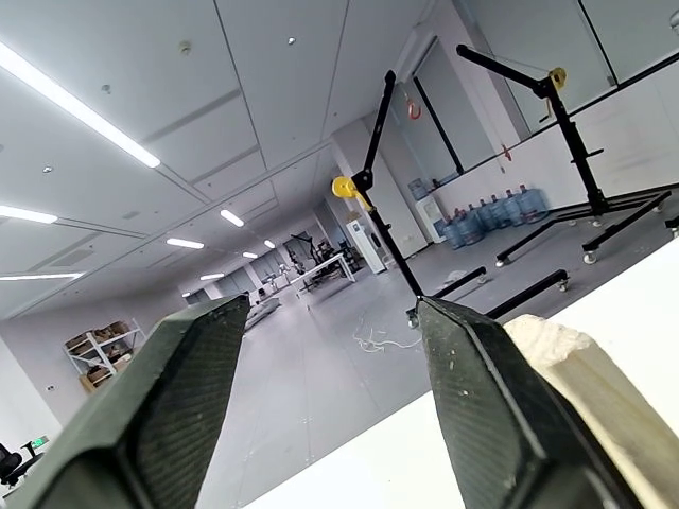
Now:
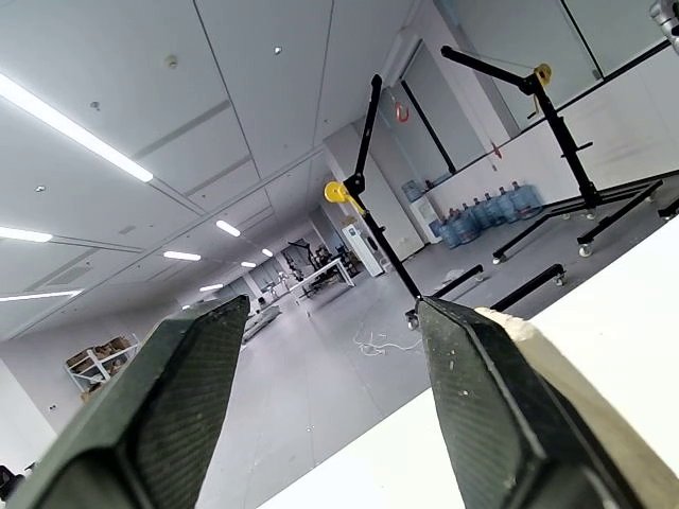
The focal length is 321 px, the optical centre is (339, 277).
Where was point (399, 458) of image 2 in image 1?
[406, 456]
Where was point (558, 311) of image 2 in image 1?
[569, 318]
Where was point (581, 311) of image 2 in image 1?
[593, 319]
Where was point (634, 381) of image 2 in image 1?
[646, 391]
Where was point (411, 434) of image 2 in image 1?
[418, 432]
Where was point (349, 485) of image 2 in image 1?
[356, 479]
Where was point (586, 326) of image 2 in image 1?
[597, 334]
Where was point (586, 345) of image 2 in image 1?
hidden
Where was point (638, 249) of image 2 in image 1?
[650, 261]
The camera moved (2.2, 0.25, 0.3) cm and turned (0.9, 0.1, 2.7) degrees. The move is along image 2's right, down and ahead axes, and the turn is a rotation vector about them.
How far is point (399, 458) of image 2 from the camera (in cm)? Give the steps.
In image 1: (406, 456)
Lens distortion: small
Without the rotation = (406, 456) rotated by (-0.9, -0.1, -2.7) degrees = (415, 459)
Disparity in x = 415 - 399 = 16 px
Pixels from centre = 415 - 339 = 76 px
Depth = (focal length × move right - pixels from centre × move ahead) / disparity = (321 × 2.2 - 76 × 0.3) / 16 = (706.2 - 22.8) / 16 = 683.4 / 16 = 42.7 cm
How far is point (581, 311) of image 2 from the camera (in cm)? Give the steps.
In image 1: (593, 319)
Lens distortion: small
Without the rotation = (593, 319) rotated by (-0.9, -0.1, -2.7) degrees = (594, 312)
Disparity in x = 594 - 581 = 13 px
Pixels from centre = 594 - 339 = 255 px
Depth = (focal length × move right - pixels from centre × move ahead) / disparity = (321 × 2.2 - 255 × 0.3) / 13 = (706.2 - 76.5) / 13 = 629.7 / 13 = 48.4 cm
